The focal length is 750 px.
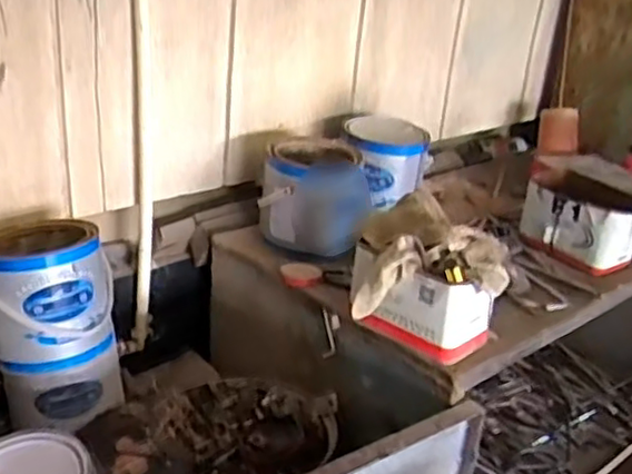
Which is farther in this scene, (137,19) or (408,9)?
(408,9)

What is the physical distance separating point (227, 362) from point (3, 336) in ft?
1.498

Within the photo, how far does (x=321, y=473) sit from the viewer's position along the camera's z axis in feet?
2.571

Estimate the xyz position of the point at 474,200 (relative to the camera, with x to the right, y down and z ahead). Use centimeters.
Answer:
(32.6, -7.4, 154.9)

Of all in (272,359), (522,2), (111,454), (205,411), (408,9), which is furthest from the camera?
(522,2)

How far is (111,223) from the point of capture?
1.256 meters

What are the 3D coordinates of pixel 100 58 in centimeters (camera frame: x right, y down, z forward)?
(-30.9, -25.6, 107.0)

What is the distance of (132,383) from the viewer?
1183mm

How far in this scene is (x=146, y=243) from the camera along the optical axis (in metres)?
1.199

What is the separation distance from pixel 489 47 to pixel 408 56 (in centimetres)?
25.4

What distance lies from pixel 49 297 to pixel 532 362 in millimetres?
1244

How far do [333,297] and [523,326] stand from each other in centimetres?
27.0

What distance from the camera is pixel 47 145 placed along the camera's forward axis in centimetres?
105.9

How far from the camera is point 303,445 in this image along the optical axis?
103.2 cm

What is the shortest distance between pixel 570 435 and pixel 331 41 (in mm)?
978

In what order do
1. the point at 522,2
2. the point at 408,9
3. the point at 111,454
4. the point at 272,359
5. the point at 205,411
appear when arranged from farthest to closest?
the point at 522,2 → the point at 408,9 → the point at 272,359 → the point at 205,411 → the point at 111,454

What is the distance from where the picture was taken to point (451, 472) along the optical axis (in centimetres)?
96.2

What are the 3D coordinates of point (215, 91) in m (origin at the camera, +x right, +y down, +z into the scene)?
(-0.165, -0.238, 1.224)

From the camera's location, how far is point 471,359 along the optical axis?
0.970m

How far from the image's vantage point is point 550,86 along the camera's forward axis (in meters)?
1.847

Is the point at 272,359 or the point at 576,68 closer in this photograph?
the point at 272,359

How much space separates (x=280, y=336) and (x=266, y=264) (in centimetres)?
12.1

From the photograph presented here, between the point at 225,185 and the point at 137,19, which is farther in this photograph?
the point at 225,185
